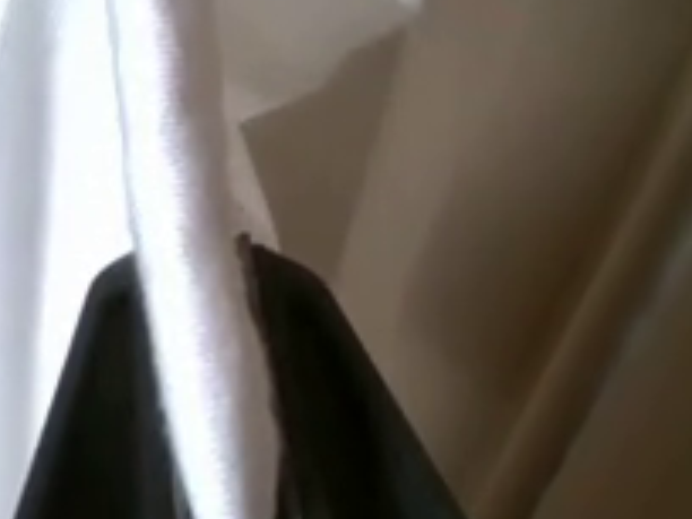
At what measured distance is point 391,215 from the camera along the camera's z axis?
103.1 centimetres

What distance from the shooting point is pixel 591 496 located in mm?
909

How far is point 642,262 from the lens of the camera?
769mm

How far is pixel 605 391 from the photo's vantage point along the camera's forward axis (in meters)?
0.84

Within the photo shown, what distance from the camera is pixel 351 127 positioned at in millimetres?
1024

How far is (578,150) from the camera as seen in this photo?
2.645 ft

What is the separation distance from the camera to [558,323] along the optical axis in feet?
2.85

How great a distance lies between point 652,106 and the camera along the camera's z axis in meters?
0.74
